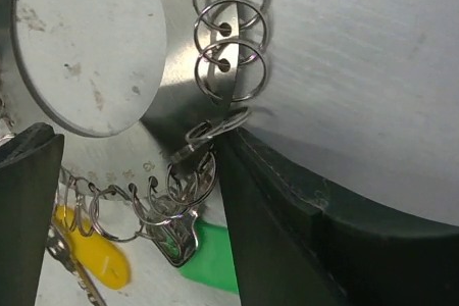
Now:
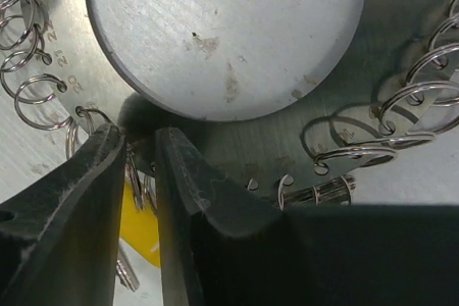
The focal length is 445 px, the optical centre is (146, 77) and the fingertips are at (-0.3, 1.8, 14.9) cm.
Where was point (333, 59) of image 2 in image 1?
[147, 53]
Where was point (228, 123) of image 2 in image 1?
[110, 133]
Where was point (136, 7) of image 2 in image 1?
[32, 57]
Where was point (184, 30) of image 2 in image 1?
[60, 63]
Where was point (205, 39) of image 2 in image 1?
[73, 66]
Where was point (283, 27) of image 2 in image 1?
[111, 40]
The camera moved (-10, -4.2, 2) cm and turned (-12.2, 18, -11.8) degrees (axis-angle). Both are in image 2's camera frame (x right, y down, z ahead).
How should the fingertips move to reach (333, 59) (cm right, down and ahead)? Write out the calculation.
Same point in image 1: (147, 53)
Lens distortion: small
With the camera's turn undone = (147, 53) rotated by (12.2, -18, 11.8) degrees = (16, -63)
Disparity in x = 16 − 333 = -317 px
Pixels from centre = 16 − 146 = -130 px
Depth = (focal length × move right − pixels from centre × move ahead) ÷ disparity = (445 × (-10) − (-130) × 2) ÷ (-317) = (-4450 − (-260)) ÷ (-317) = -4190 ÷ (-317) = 13.2 cm
Right of the camera = (x − centre x) × depth ÷ focal length = (333 − 146) × 13.2 ÷ 445 = 5.5 cm
Down from the camera = (y − centre y) × depth ÷ focal length = (59 − 77) × 13.2 ÷ 445 = -0.5 cm
Offset = (right, down, depth) − fingertips = (5.5, -0.5, 13.2) − (-0.3, 1.8, 14.9) = (5.8, -2.3, -1.7) cm
Between the fingers? no
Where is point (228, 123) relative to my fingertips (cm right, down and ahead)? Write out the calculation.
Same point in image 1: (110, 133)
Lens distortion: small
With the camera's turn undone = (110, 133) rotated by (12.2, -18, 11.8) degrees = (-40, 14)
Disparity in x = -40 − 228 = -268 px
Pixels from centre = -40 − 146 = -186 px
Depth = (focal length × move right − pixels from centre × move ahead) ÷ disparity = (445 × (-10) − (-186) × 2) ÷ (-268) = (-4450 − (-372)) ÷ (-268) = -4078 ÷ (-268) = 15.2 cm
Right of the camera = (x − centre x) × depth ÷ focal length = (228 − 146) × 15.2 ÷ 445 = 2.8 cm
Down from the camera = (y − centre y) × depth ÷ focal length = (123 − 77) × 15.2 ÷ 445 = 1.6 cm
Offset = (right, down, depth) − fingertips = (2.8, 1.6, 15.2) − (-0.3, 1.8, 14.9) = (3.1, -0.2, 0.3) cm
Between the fingers? maybe
